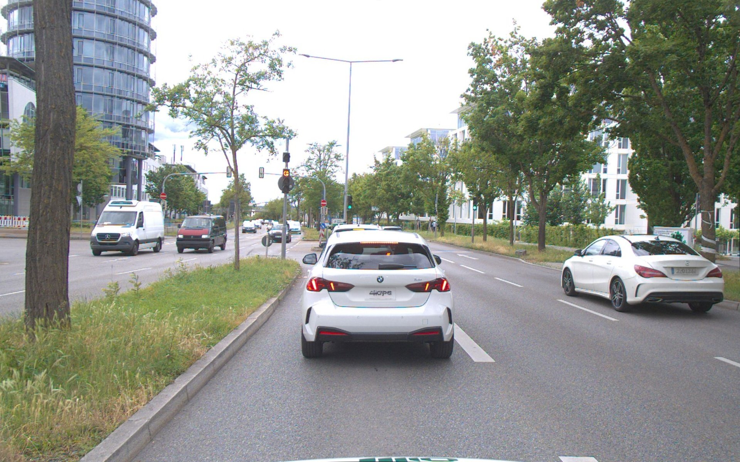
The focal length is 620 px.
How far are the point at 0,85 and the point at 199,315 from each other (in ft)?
220

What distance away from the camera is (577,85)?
21.5 m

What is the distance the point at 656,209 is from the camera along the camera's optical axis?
33689mm

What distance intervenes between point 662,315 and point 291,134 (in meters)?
9.70

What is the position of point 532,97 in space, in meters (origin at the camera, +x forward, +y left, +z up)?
(20.15, -5.07, 4.01)

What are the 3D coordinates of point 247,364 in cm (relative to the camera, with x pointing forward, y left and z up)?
(699, 145, -147)

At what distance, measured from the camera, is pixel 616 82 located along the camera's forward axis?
19.3 meters

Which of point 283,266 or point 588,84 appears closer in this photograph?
point 283,266

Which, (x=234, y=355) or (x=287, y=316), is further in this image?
(x=287, y=316)

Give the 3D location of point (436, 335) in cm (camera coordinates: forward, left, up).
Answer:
(675, -66, -112)

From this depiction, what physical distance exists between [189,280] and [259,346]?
6.26 metres

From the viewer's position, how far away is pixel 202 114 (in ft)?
49.0

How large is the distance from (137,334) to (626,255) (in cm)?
905

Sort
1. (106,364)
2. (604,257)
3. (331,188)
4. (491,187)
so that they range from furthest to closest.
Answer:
(331,188), (491,187), (604,257), (106,364)

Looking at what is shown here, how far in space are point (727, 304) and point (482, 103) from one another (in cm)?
2192

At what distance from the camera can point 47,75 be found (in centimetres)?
645

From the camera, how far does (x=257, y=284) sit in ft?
42.4

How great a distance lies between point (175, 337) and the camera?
19.4 feet

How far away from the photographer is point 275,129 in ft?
52.5

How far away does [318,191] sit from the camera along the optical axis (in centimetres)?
6486

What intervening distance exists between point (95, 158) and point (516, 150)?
34165mm

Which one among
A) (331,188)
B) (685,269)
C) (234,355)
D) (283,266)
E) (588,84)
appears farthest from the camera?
(331,188)

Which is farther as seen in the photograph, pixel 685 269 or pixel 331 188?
pixel 331 188
